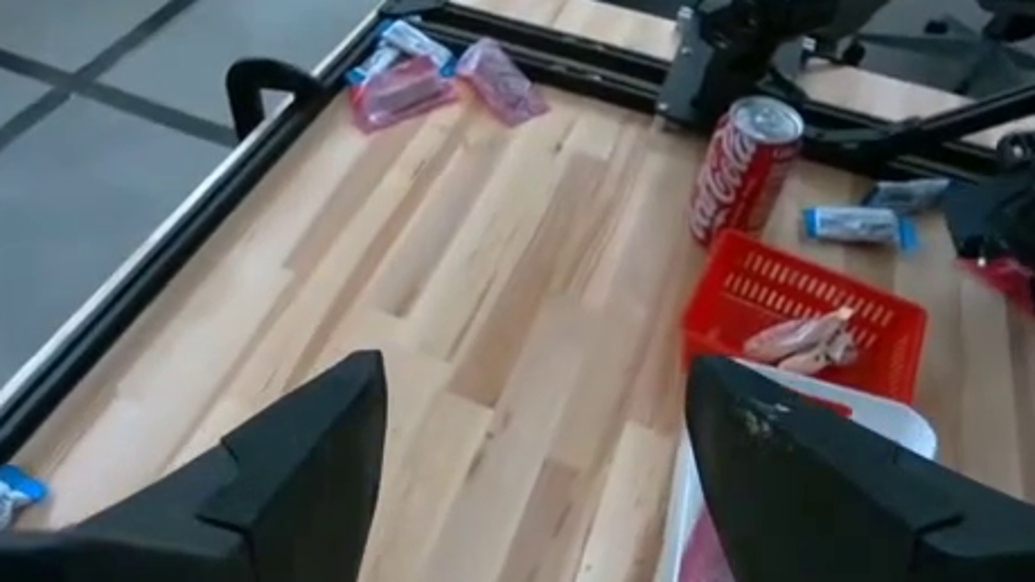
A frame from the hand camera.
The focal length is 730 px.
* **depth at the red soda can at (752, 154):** 21 in
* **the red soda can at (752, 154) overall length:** 5 in
